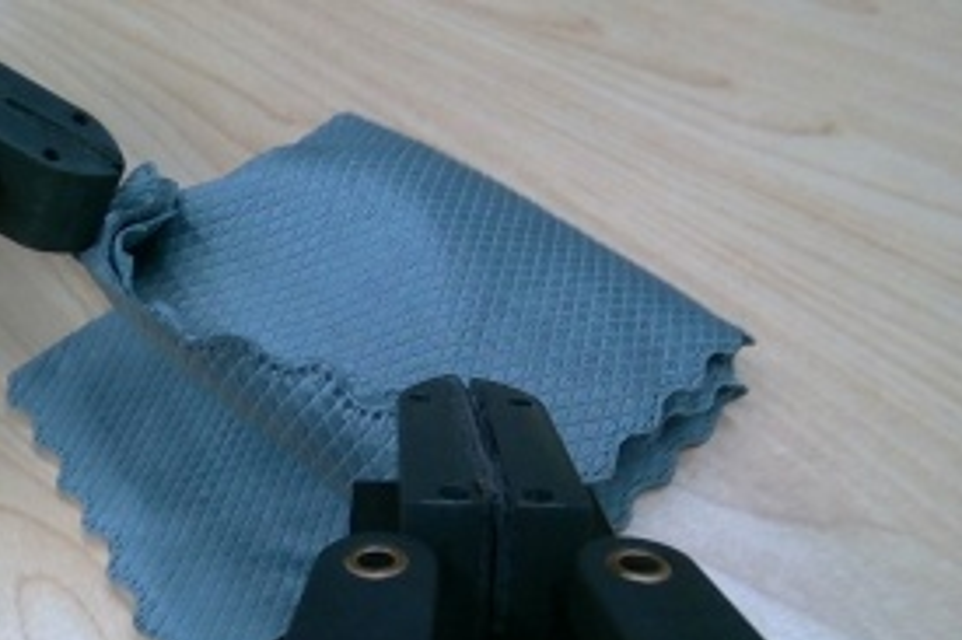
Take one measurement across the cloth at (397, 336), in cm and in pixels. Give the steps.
Actual size ≈ 12.6 cm
Endpoints: (66, 463), (615, 254)
Size in pixels = √((615 - 66)² + (463 - 254)²) = 587 px
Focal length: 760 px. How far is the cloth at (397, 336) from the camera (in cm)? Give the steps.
Depth = focal length · actual size / size in pixels = 760 · 12.6 / 587 = 16.3 cm
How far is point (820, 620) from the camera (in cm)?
13.4
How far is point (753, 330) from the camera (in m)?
0.171
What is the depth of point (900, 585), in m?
0.136
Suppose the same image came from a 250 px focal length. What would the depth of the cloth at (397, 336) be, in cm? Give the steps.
Depth = focal length · actual size / size in pixels = 250 · 12.6 / 587 = 5.4 cm
